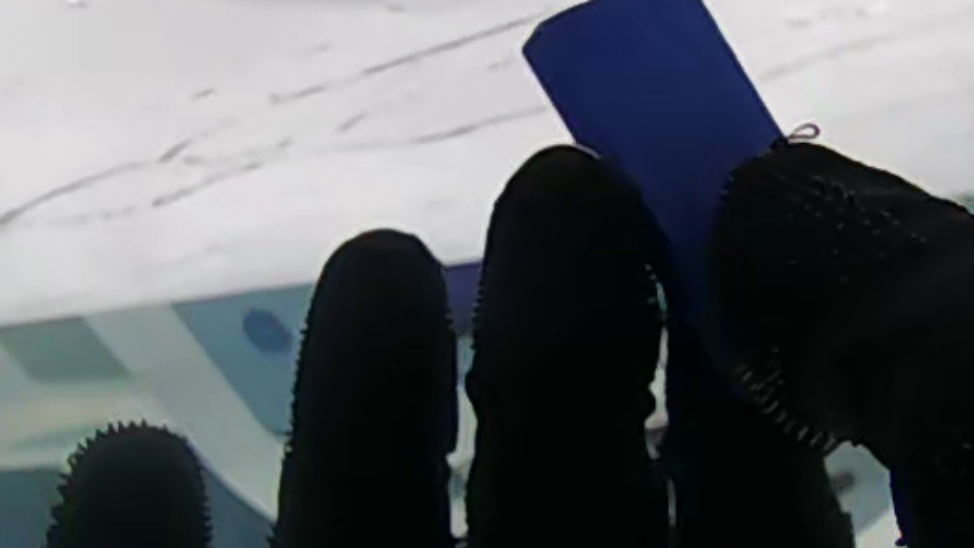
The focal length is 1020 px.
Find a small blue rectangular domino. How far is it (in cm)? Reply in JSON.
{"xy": [636, 67], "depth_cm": 10.5}
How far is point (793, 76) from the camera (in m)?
0.227
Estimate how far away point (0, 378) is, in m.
0.482
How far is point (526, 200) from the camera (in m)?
0.104
